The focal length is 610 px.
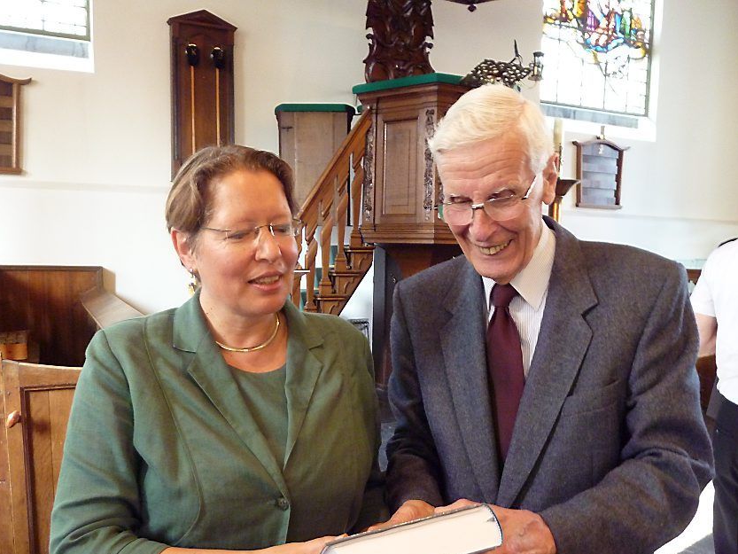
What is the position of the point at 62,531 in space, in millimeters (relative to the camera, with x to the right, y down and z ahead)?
(-539, 447, 1068)

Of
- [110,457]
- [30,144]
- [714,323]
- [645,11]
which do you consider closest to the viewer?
[110,457]

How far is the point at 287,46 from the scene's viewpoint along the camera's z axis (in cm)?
611

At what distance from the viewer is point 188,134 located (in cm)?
573

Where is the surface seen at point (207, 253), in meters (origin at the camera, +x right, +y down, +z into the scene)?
(-0.32, -0.05, 1.22)

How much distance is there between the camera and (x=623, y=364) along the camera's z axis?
1.17 metres

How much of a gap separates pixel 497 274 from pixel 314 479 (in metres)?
0.54

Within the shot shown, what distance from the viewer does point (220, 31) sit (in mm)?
5749

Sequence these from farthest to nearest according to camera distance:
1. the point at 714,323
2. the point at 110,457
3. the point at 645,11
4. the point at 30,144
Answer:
the point at 645,11 → the point at 30,144 → the point at 714,323 → the point at 110,457

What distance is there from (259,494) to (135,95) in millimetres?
5284

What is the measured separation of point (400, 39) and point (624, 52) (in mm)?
4308

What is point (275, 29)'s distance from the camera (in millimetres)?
6052

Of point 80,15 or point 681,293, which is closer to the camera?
point 681,293

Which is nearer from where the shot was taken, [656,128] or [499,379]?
[499,379]

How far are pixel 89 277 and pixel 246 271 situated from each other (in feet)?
15.9

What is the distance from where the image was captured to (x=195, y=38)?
5659 mm

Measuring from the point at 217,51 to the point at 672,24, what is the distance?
6576mm

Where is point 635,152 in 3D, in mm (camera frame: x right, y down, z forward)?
(3676, -1723, 8540)

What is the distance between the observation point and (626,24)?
335 inches

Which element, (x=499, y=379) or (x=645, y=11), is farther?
(x=645, y=11)

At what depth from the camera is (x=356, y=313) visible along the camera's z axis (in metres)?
6.53

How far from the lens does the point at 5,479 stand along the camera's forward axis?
2.25m

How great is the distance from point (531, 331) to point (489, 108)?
0.46 m
